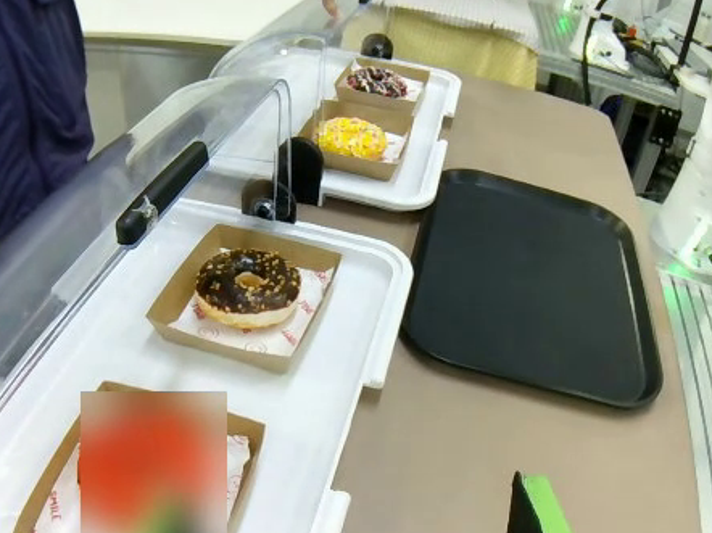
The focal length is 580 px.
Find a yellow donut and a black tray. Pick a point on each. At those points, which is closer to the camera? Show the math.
Yellow donut: pixel (345, 136), depth: about 70.5 cm
Black tray: pixel (527, 289), depth: about 57.7 cm
Depths: 57.7 < 70.5
Answer: black tray
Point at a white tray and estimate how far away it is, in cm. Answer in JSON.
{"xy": [305, 404], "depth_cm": 45.6}
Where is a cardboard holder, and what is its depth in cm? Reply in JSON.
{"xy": [310, 256], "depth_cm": 56.3}
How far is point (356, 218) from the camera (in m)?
0.64
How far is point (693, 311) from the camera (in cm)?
81.1
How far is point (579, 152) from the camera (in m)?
0.82
